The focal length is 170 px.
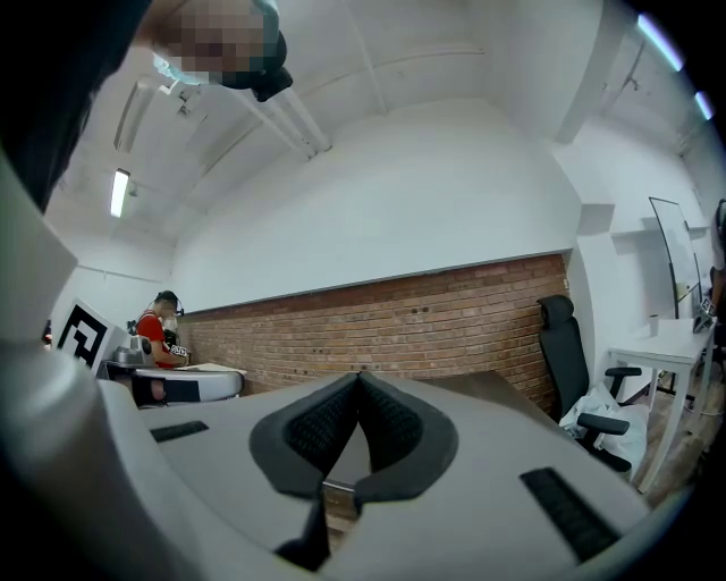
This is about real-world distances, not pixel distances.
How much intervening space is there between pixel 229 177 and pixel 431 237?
9.113 feet

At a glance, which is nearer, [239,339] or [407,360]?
[407,360]

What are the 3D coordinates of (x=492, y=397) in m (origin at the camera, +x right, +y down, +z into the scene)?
(0.589, 0.499, 0.576)

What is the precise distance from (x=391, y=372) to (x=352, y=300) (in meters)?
0.578

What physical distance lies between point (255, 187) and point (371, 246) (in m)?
1.762

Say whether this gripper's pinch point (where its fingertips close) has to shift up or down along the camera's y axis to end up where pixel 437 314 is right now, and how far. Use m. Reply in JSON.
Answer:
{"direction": "down", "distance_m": 0.128}

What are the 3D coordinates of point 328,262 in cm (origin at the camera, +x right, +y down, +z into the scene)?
(-23.6, -17.1, 119.7)

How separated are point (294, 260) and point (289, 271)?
9.8 centimetres

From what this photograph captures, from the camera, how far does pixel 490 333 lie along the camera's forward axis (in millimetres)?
906

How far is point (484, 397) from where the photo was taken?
0.600 metres

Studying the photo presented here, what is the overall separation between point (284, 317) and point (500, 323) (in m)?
1.650

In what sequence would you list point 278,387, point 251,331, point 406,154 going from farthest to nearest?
point 251,331
point 278,387
point 406,154

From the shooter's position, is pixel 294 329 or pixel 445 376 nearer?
pixel 445 376

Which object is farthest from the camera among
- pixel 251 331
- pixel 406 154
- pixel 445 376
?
pixel 251 331

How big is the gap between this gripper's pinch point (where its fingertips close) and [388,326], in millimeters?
1061

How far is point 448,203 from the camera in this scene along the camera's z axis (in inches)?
38.55

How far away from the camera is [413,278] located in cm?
112.3

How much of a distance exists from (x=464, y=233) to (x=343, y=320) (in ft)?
3.294

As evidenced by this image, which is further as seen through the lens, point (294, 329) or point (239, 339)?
point (239, 339)

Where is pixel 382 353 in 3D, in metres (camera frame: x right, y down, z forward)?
(0.144, 0.453, 1.110)

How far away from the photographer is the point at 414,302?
3.602 feet

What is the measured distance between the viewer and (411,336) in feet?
3.505

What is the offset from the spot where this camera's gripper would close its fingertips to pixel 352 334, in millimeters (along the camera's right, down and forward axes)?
(-61, 289, 1096)

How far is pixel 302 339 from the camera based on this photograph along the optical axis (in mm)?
1329

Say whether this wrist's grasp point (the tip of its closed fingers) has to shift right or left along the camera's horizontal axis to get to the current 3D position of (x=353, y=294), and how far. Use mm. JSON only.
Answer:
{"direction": "left", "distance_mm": 54}

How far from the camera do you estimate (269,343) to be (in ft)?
4.733

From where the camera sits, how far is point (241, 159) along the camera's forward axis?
1643 millimetres
